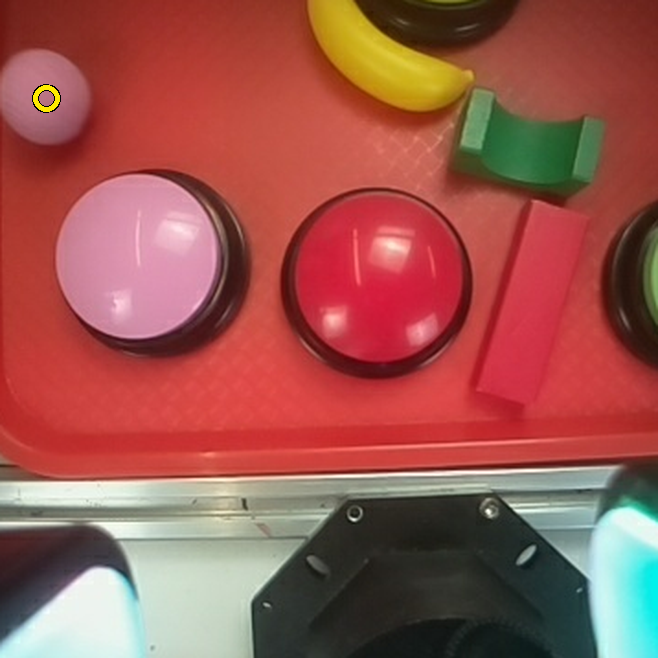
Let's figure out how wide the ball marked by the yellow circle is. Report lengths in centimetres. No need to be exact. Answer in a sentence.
The estimated width of the ball marked by the yellow circle is 4 centimeters.

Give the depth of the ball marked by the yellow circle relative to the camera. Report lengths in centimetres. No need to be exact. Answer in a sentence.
The distance between the camera and the ball marked by the yellow circle comes out to 26 centimeters.

